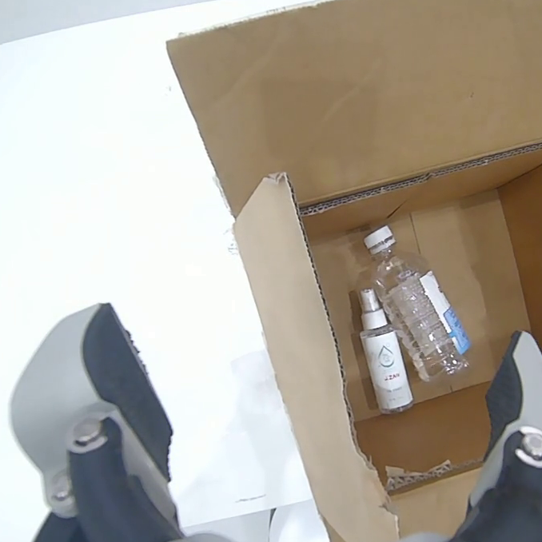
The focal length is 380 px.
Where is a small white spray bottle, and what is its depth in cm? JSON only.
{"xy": [383, 362], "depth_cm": 41.6}
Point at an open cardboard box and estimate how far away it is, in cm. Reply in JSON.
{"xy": [422, 84], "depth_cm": 23.1}
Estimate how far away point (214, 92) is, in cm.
20.5
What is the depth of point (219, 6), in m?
0.417
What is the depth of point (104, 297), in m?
0.430
